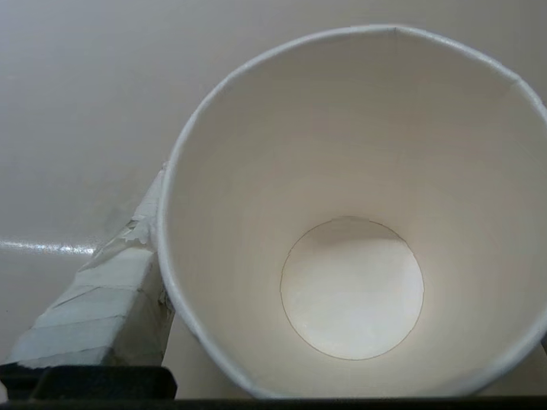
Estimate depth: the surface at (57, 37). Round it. Roughly 24 cm from the viewpoint.
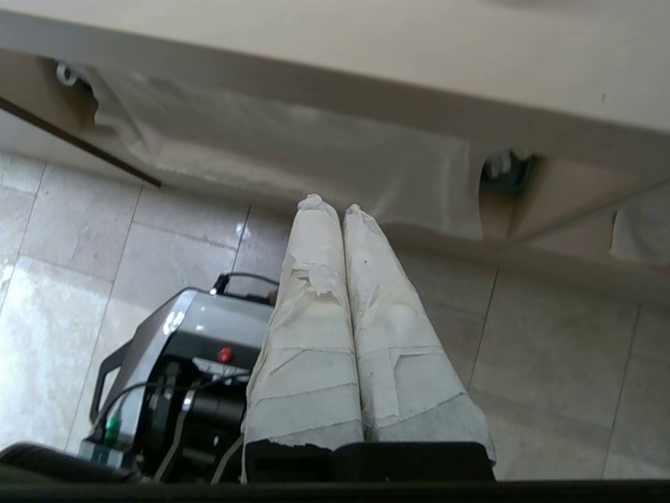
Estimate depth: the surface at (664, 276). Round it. Roughly 74 cm from the viewpoint.
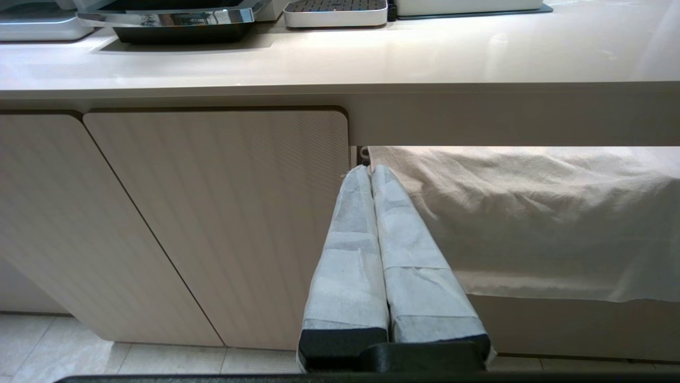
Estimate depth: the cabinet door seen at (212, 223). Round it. Roughly 67 cm from the viewpoint.
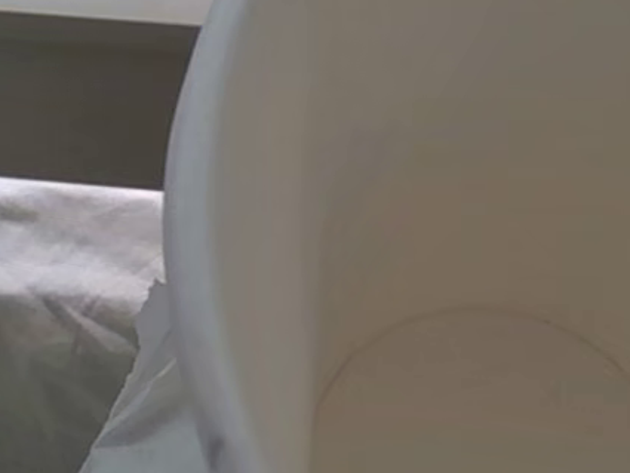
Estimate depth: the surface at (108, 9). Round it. Roughly 47 cm from the viewpoint.
